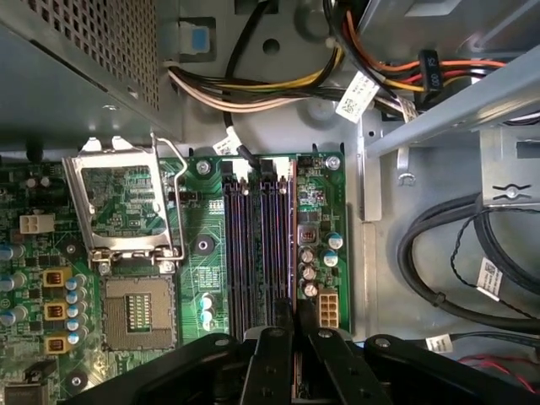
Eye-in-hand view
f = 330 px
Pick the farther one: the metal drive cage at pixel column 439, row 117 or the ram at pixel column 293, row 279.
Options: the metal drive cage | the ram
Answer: the ram
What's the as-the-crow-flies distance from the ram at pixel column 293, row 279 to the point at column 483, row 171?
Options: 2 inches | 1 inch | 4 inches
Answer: 4 inches
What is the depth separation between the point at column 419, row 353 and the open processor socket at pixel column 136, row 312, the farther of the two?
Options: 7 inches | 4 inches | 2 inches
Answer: 4 inches
